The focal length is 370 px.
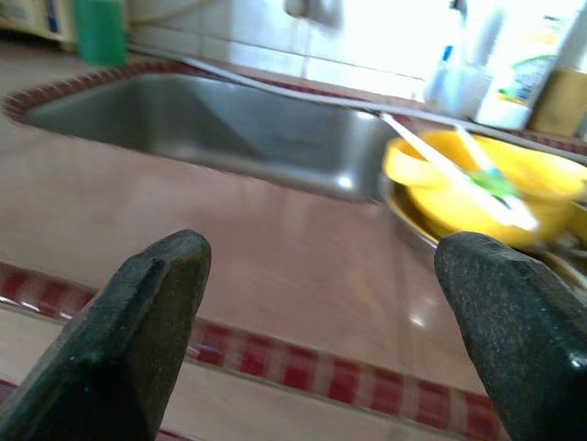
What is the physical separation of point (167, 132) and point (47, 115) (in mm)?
228

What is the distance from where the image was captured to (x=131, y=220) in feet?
0.72

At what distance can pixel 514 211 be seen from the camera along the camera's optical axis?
17.5 centimetres

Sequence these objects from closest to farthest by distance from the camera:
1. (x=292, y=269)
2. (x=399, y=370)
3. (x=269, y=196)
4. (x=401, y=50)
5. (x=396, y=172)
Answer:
(x=399, y=370) < (x=292, y=269) < (x=396, y=172) < (x=269, y=196) < (x=401, y=50)

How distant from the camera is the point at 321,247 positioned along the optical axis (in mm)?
227

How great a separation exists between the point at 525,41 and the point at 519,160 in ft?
1.06

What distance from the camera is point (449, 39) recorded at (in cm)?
48.7

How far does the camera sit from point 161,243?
0.09 metres

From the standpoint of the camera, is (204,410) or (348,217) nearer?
(204,410)

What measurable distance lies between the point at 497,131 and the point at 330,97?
0.24 meters

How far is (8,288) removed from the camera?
16.8 centimetres

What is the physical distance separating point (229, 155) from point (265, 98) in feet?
0.39

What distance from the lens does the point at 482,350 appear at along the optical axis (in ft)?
0.27

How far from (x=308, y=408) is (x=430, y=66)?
1.936ft

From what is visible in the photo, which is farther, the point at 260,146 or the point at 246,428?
the point at 260,146

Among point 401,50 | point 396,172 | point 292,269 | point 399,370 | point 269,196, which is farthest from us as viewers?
point 401,50

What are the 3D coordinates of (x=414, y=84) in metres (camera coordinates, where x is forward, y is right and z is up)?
(0.612, 0.200, 0.224)

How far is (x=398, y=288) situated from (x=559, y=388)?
0.15 m

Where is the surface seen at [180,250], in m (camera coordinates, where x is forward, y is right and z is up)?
(0.085, -0.026, -0.007)

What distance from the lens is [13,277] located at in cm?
17.1

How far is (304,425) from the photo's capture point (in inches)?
6.23

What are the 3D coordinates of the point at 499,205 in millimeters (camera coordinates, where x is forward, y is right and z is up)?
(178, 100, 7)
